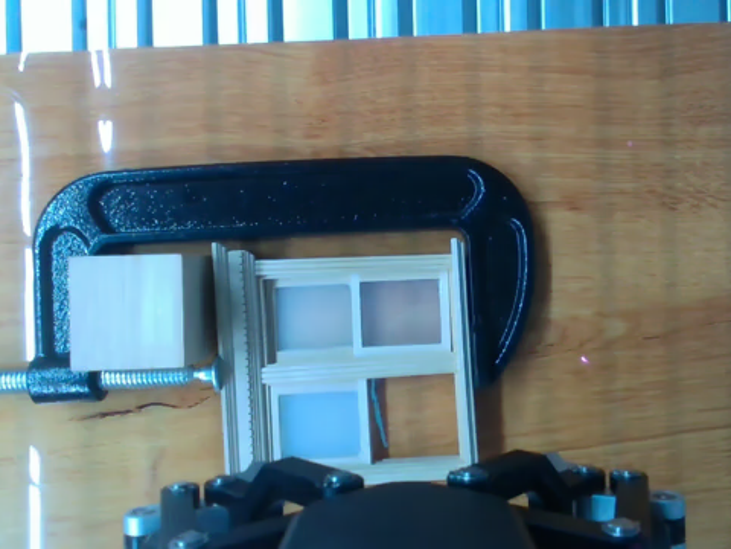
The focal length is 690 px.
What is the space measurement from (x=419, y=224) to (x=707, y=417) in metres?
0.216

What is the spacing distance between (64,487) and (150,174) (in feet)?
0.649

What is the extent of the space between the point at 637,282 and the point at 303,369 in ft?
0.699

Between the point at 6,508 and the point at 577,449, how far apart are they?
353 millimetres

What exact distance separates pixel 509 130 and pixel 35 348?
0.313 meters

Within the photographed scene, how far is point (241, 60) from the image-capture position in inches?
16.97

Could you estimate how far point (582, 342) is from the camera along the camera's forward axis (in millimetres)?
420

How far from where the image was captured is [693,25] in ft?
1.363

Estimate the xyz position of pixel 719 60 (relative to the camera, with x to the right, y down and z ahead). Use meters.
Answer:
(0.220, -0.133, 0.415)

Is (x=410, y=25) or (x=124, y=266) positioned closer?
(x=124, y=266)

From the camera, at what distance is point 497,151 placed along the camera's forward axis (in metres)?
0.423

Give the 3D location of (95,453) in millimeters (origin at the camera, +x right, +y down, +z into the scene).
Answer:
(-165, 109, 438)

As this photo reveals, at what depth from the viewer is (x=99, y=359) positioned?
0.380 m

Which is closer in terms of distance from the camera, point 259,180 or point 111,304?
point 111,304

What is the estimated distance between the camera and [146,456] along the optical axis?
0.436 metres

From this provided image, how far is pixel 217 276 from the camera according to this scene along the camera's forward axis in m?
0.409

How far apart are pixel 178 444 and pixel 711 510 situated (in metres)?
0.332

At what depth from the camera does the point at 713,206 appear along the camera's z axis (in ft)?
1.364

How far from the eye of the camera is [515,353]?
42.2 cm

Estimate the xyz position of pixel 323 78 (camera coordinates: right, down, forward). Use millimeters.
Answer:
(-26, -121, 428)
